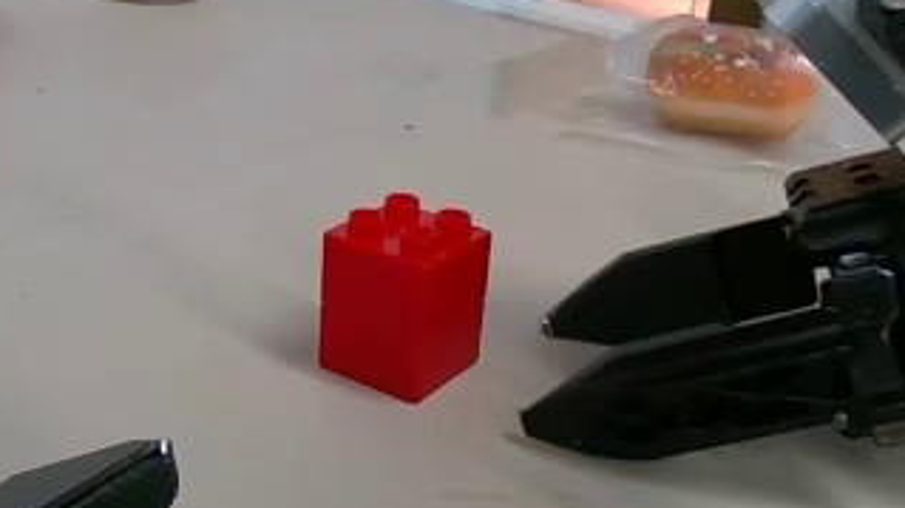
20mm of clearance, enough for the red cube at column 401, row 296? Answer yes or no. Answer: No.
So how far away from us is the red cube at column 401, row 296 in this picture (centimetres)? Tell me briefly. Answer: The red cube at column 401, row 296 sits 26.8cm from the camera.
